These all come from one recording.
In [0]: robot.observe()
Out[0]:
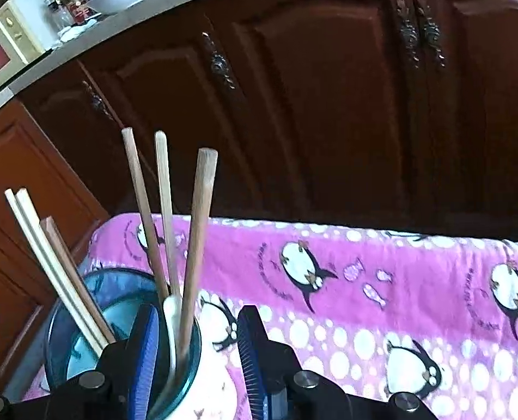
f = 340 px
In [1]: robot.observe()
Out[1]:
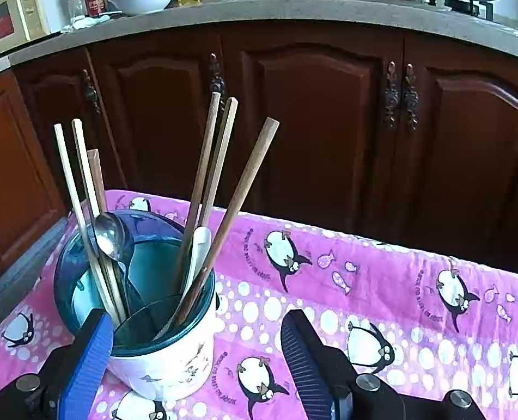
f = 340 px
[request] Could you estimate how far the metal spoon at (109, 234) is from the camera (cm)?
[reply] 24.5 centimeters.
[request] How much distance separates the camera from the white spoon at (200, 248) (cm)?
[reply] 23.2 centimeters.
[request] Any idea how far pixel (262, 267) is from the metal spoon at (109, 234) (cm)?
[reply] 17.4 centimeters.
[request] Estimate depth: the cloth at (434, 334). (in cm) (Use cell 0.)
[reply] 24.3 centimeters.
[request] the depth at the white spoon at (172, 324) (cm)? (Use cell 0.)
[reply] 18.6 centimeters.
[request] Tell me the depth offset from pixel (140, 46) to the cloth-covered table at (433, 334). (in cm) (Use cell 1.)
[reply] -44.8 centimeters.
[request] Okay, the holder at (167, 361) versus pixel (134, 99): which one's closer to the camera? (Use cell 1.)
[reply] The holder at (167, 361).
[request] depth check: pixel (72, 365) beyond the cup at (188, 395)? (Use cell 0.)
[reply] Yes.
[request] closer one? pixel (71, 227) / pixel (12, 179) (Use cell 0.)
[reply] Pixel (12, 179).
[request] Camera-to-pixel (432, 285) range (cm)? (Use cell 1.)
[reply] 31.0 centimeters.
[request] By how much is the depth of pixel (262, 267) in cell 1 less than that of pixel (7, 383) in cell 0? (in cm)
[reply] 48.2 centimeters.
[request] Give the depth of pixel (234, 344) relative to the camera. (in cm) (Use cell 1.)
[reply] 31.4 centimeters.
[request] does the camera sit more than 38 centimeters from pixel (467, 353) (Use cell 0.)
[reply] No.
